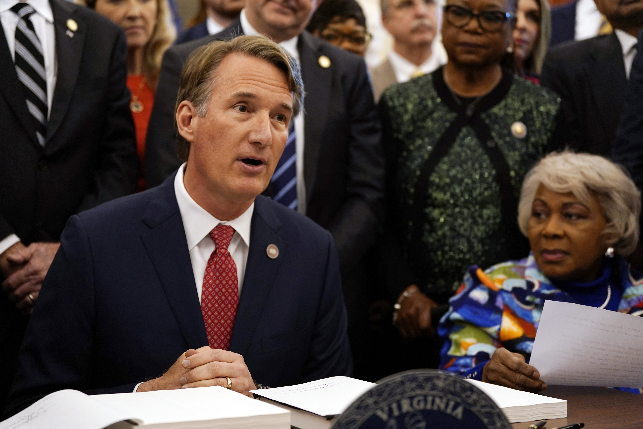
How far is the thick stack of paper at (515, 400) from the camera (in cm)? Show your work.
Edge pixels: (464, 379), (566, 402)
Real span ≈ 25.8 cm
Span in pixels = √((566 − 464)² + (402 − 379)²) = 105 px
Focal length ≈ 690 px
Depth = focal length × real span ÷ span in pixels = 690 × 25.8 ÷ 105 = 169.5 cm
